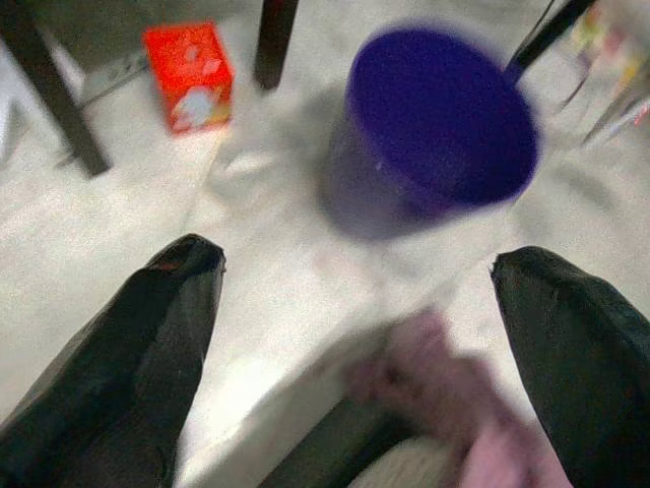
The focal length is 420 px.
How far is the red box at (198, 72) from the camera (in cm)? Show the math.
True size: about 11.9 cm
Endpoints: (157, 85), (229, 64)
Size in pixels = sqrt((229 - 157)^2 + (85 - 64)^2) = 75 px
Distance = focal length * true size / size in pixels = 420 * 11.9 / 75 = 66.6 cm
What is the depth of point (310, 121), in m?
0.83
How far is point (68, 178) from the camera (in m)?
0.66
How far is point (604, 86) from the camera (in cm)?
114.0
